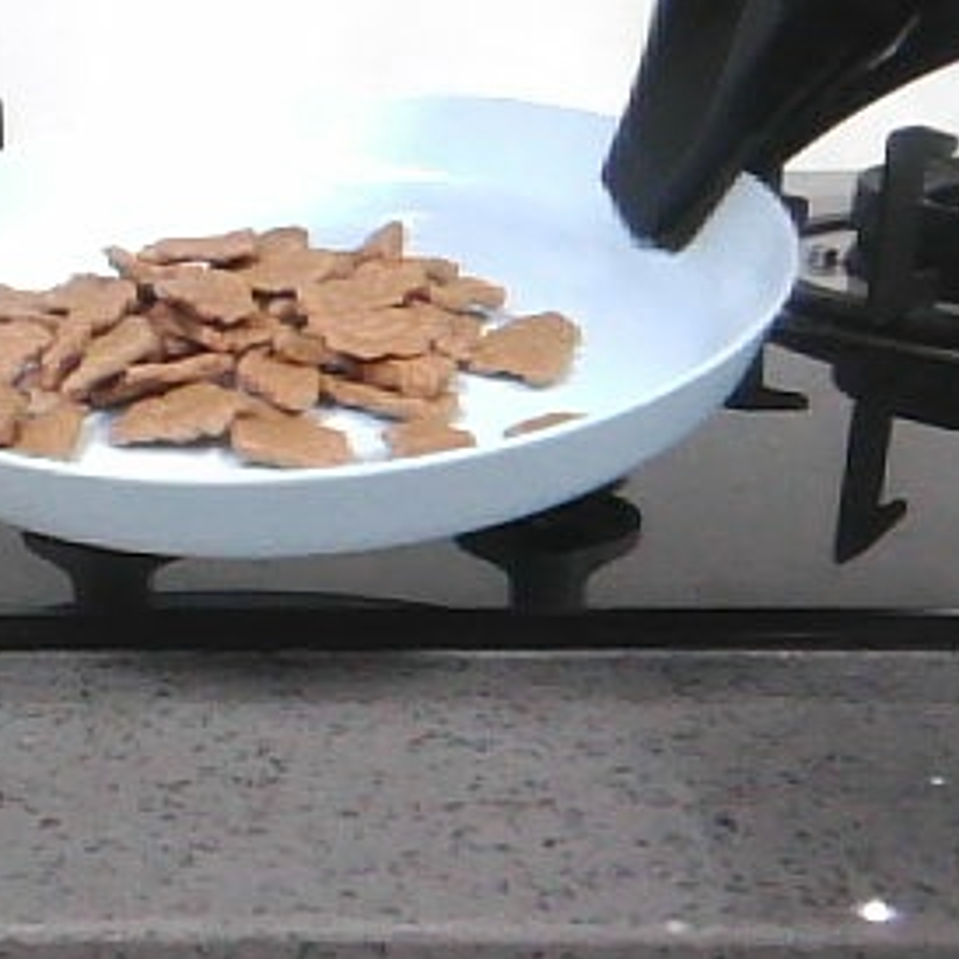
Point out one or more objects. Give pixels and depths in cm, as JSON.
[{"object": "brown meat slices pile", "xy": [316, 348], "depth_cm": 30.2}]
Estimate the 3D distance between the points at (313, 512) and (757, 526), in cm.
26.9
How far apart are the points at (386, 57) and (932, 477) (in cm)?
35.8
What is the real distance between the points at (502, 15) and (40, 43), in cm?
20.5
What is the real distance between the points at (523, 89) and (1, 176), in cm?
44.6
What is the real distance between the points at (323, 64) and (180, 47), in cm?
6.4
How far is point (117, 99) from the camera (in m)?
0.775
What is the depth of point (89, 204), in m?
0.394
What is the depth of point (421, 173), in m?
0.396
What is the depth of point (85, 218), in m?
0.392
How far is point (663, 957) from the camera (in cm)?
23.2
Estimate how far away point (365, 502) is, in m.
0.253
